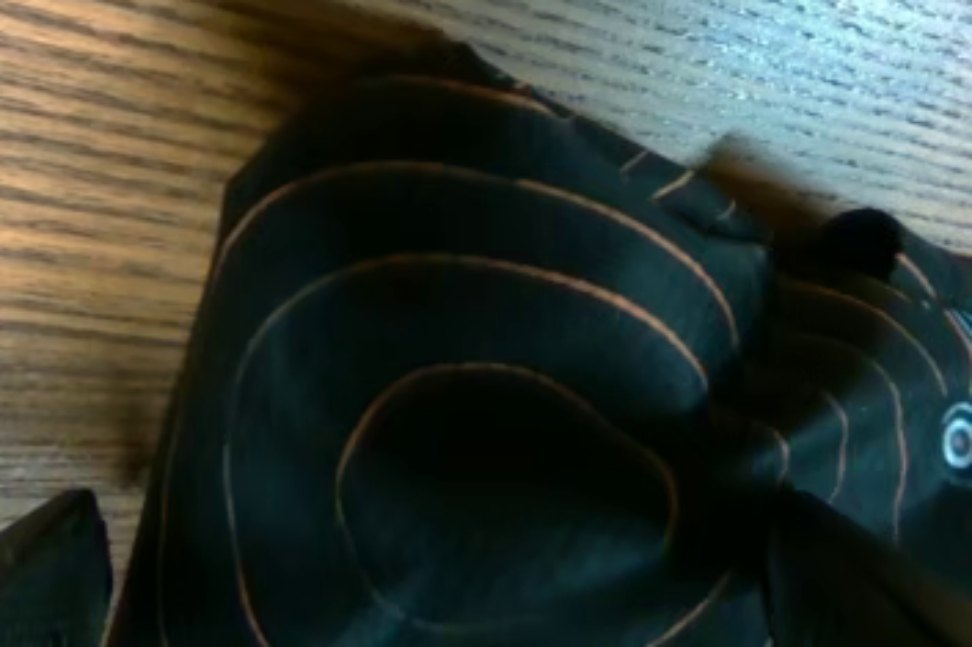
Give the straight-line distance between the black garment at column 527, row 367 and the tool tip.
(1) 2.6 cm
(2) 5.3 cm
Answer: (1)
